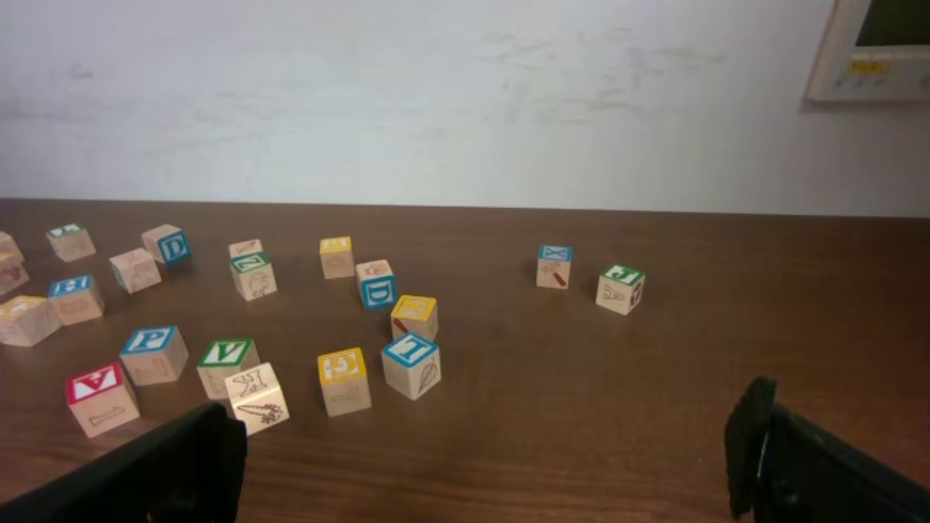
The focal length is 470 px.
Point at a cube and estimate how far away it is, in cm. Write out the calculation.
Pixel: (102, 397)
Opposite edges: (90, 372), (113, 427)
Size in pixels = sqrt((113 - 90)^2 + (427 - 372)^2) = 60 px
True size ≈ 4.0 cm
Distance from the camera = focal length * true size / size in pixels = 470 * 4.0 / 60 = 31.3 cm
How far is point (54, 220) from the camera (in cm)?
63.1
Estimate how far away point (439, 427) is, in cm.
31.0
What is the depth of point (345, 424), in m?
0.313
